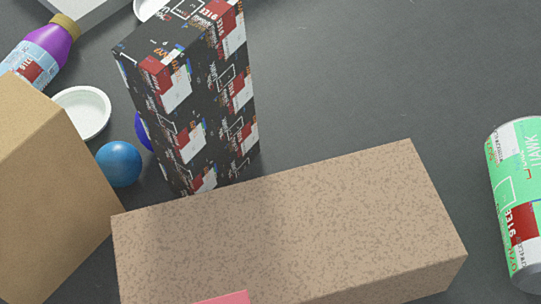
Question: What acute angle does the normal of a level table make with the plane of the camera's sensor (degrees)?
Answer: 57°.

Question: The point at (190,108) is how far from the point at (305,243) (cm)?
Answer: 12cm.

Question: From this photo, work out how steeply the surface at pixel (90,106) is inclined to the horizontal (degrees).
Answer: 0°.

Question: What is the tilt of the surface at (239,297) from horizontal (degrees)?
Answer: 1°.

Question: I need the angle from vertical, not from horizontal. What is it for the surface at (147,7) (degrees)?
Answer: 90°.

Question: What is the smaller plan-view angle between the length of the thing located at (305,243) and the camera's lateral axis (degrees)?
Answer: 15°.

